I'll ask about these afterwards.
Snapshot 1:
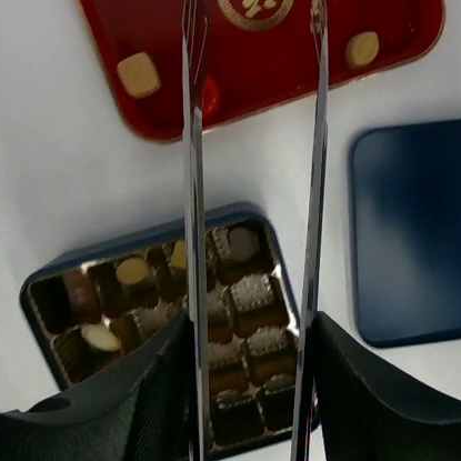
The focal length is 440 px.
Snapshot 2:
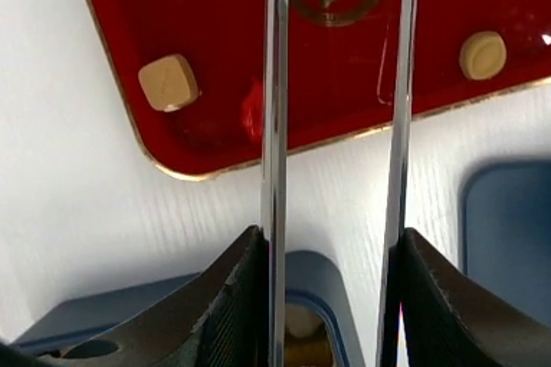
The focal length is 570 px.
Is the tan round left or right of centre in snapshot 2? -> Right.
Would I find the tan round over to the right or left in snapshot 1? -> Left.
